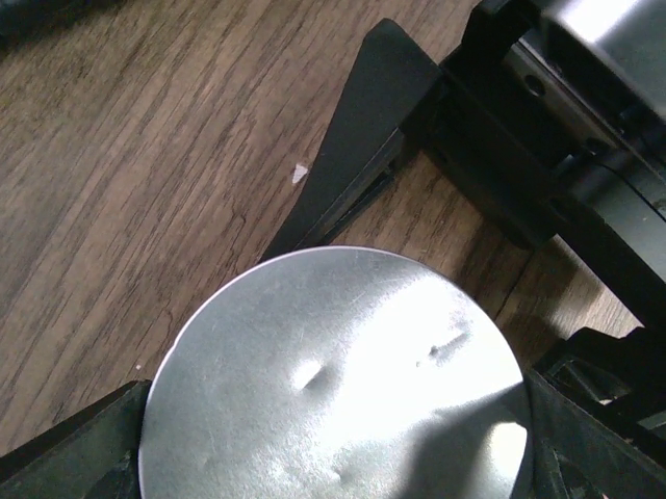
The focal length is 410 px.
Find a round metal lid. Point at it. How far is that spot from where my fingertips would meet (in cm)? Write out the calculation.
Where the fingertips would meet: at (339, 401), depth ≈ 9.5 cm
Round metal lid: at (338, 373), depth ≈ 8.5 cm
Ahead = object depth - fingertip depth = 8.5 - 9.5 = -1.0 cm
Right of the fingertips ≈ 0.0 cm
Down from the fingertips ≈ -0.9 cm
Total distance = sqrt(ahead^2 + right^2 + down^2) = sqrt((-1.0)^2 + 0.0^2 + (-0.9)^2) = 1.3 cm
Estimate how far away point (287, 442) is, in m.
0.08
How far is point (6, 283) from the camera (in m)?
0.15
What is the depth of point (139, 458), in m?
0.08
